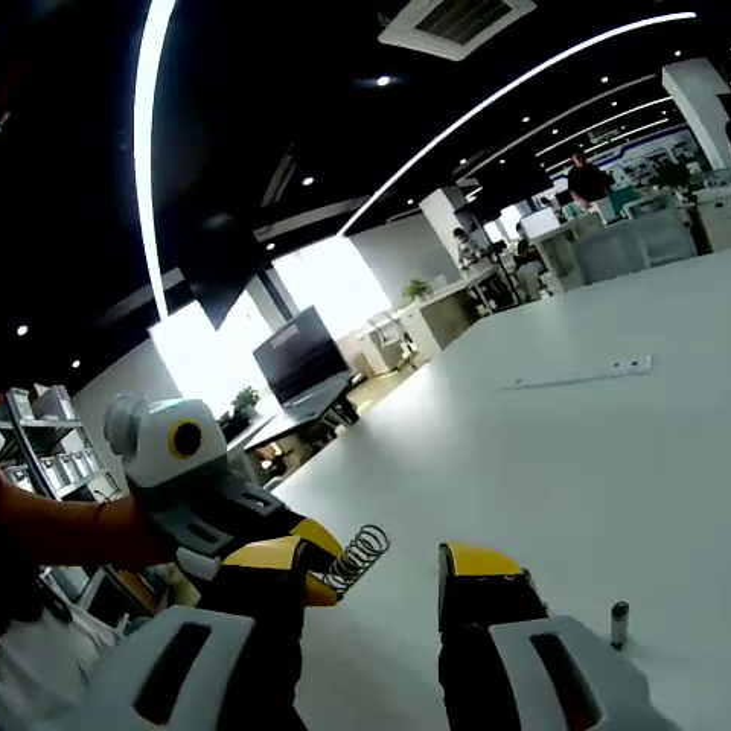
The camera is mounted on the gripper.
Input: If the camera may only move in a straight line, which of the dark monitor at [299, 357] or the plant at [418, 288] is the longer trip to bump?
Output: the plant
Input: Which way, rightward or leftward in the camera's view, must the dark monitor be slid to knock into the plant?
Output: rightward
Input: After rotating the image 180 degrees, is the plant on the right or left of the dark monitor?
Output: left
Input: At a constant speed, which of the dark monitor or the plant would the camera reach later if heading straight for it?
Output: the plant
